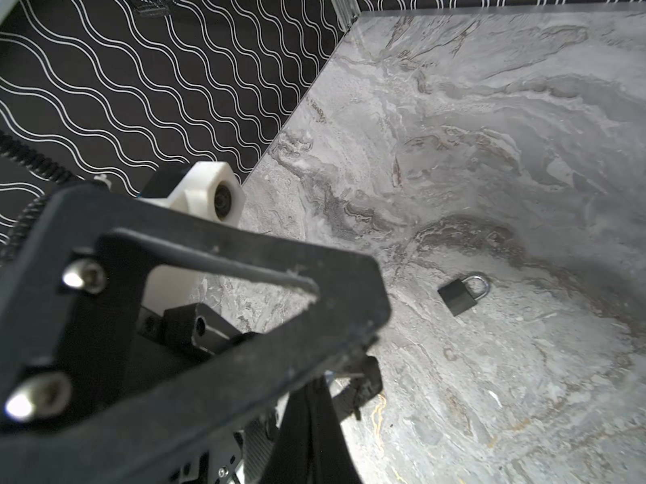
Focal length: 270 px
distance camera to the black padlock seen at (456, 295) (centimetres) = 30.6
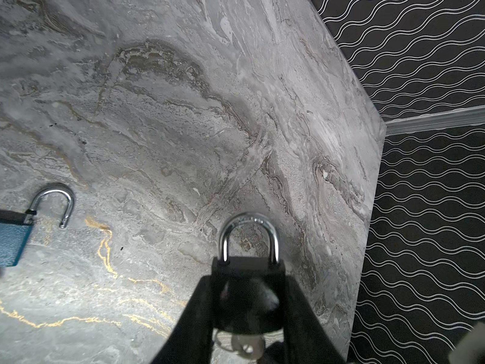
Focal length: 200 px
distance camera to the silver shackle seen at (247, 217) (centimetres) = 8.4
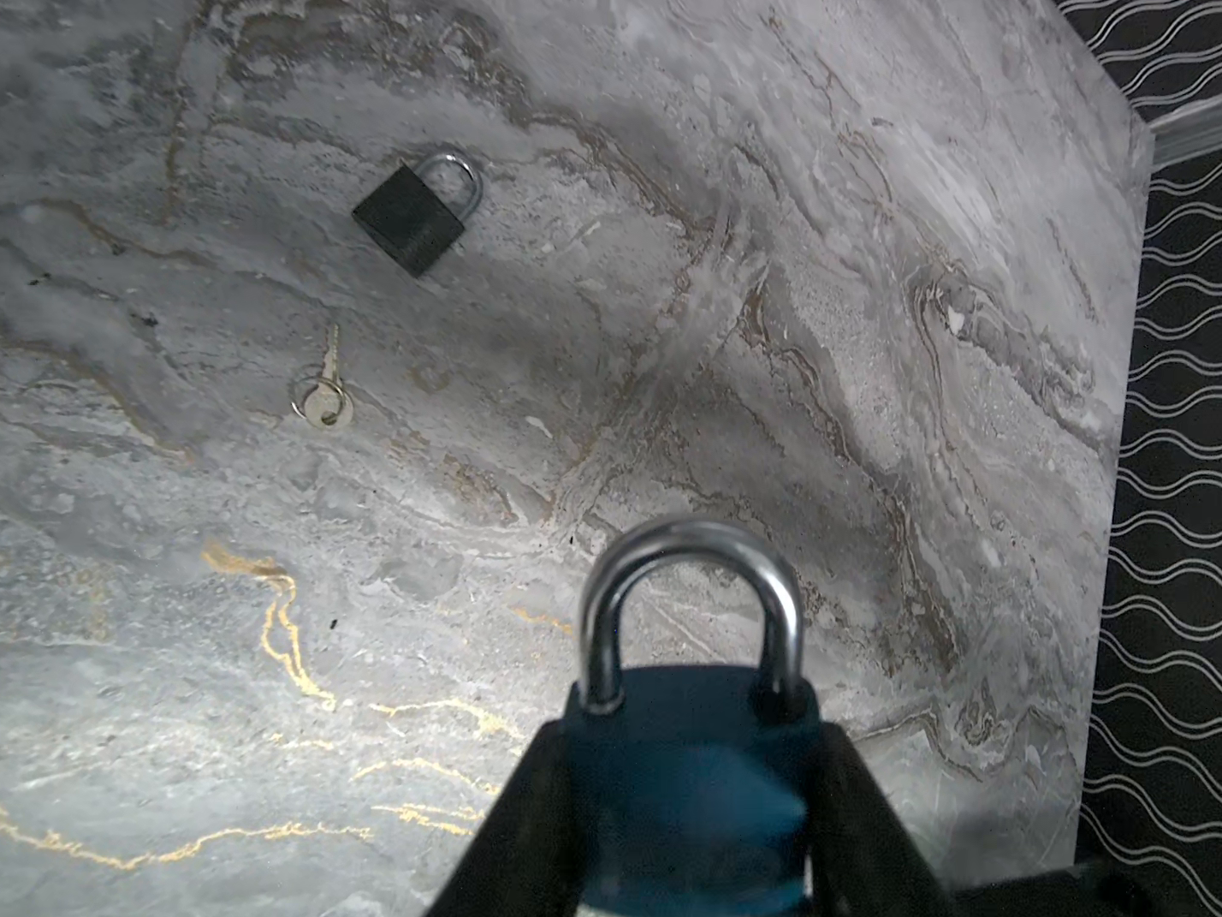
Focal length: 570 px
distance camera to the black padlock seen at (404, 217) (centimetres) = 23.0
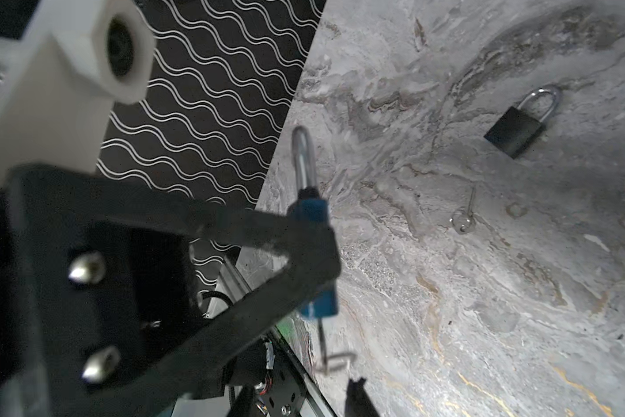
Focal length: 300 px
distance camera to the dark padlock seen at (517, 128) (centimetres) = 23.2
